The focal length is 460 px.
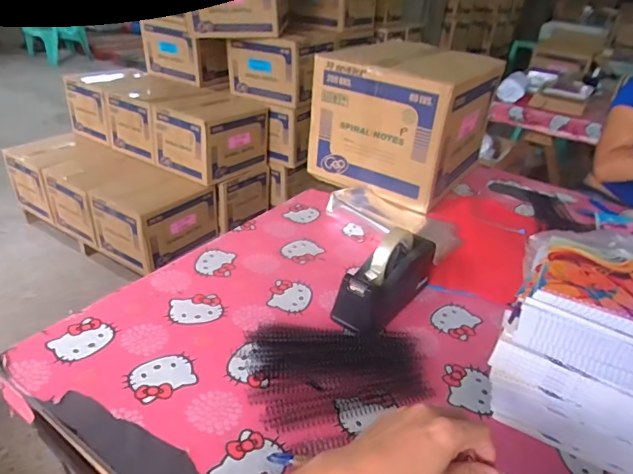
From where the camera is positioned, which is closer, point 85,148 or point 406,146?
point 406,146

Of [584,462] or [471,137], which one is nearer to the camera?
[584,462]

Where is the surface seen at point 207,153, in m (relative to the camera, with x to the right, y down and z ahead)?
(-0.498, -0.384, 2.136)

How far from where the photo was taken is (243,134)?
2321 millimetres

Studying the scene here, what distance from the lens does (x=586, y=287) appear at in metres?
0.513

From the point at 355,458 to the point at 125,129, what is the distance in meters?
2.453

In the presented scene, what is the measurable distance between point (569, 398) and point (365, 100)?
754 mm

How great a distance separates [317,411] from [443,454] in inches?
11.12

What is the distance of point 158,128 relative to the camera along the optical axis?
225.2cm

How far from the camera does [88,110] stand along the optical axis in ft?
8.415

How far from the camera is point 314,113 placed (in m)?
1.171

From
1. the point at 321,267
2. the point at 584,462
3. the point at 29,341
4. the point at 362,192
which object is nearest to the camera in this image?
the point at 584,462

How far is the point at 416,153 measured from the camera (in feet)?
3.425

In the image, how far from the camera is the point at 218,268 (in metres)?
0.850

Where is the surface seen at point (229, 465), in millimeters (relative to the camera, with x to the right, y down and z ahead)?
(-97, 257, 524)

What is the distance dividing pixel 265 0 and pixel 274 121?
0.572 meters

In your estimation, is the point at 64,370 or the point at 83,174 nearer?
the point at 64,370

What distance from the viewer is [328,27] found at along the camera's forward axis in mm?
2540

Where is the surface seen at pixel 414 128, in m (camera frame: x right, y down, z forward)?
(0.218, -0.241, 1.020)

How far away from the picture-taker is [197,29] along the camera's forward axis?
230.3 cm

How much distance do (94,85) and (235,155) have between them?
86.6 centimetres

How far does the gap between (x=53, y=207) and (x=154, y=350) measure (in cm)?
210.1

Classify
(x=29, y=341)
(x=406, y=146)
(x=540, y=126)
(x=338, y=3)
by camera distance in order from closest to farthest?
(x=29, y=341) → (x=406, y=146) → (x=540, y=126) → (x=338, y=3)
